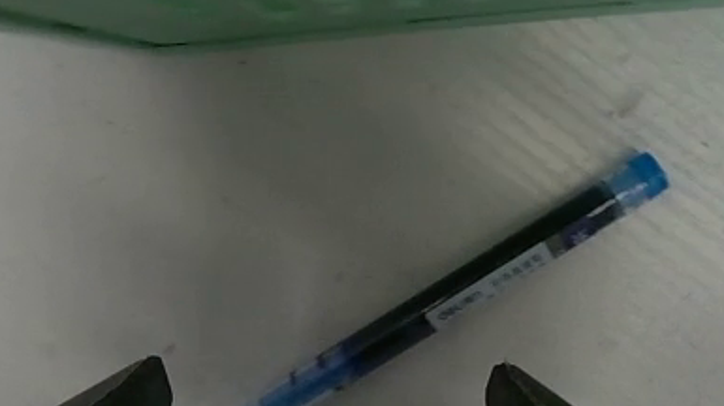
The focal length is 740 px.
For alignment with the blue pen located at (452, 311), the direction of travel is right.
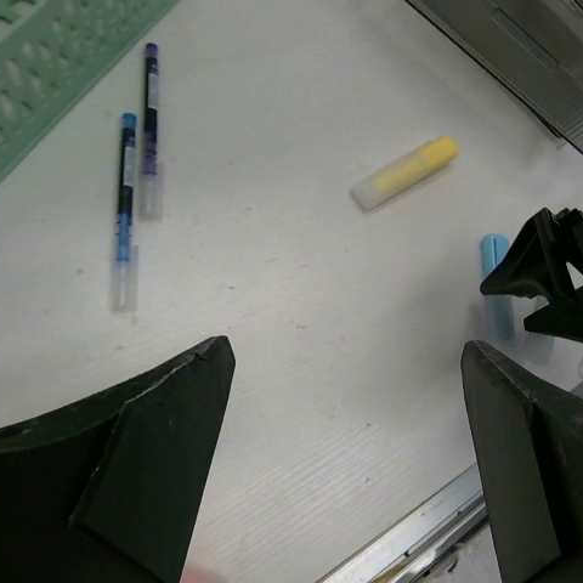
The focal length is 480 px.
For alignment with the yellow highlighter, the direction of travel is right.
